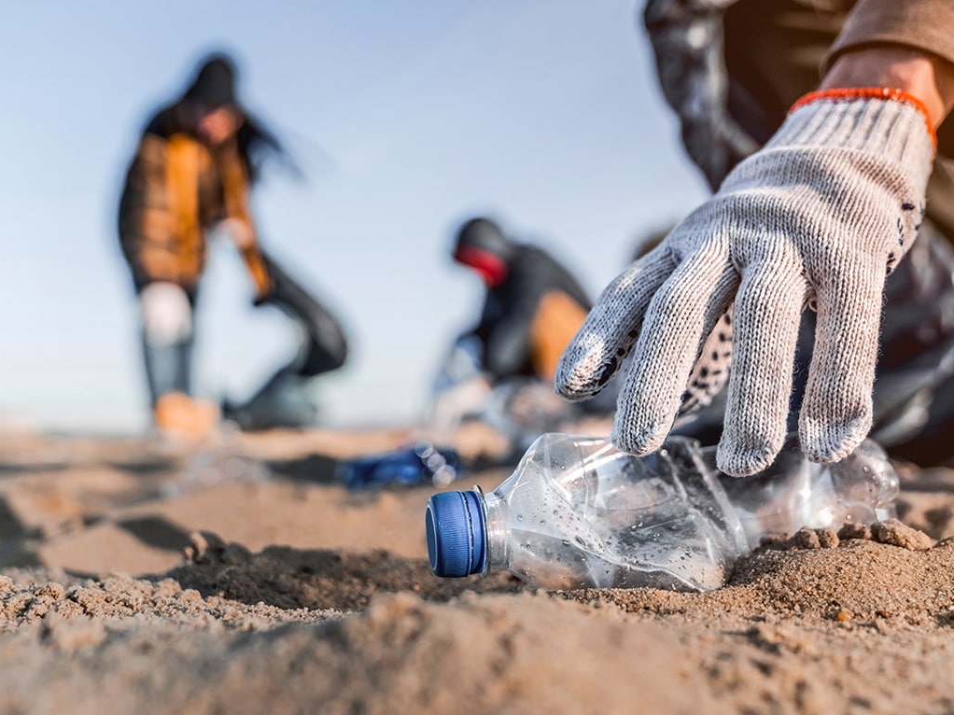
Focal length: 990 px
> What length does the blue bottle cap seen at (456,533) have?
Taking its longest dimension, the blue bottle cap seen at (456,533) measures about 3.0 centimetres.
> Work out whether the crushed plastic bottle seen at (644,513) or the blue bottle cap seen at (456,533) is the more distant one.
Of the two, the crushed plastic bottle seen at (644,513) and the blue bottle cap seen at (456,533), the farther is the crushed plastic bottle.
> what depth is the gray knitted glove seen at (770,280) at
The range from the camera to the gray knitted glove seen at (770,280) is 35.0 centimetres.
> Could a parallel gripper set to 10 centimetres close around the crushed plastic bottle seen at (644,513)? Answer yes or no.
Yes
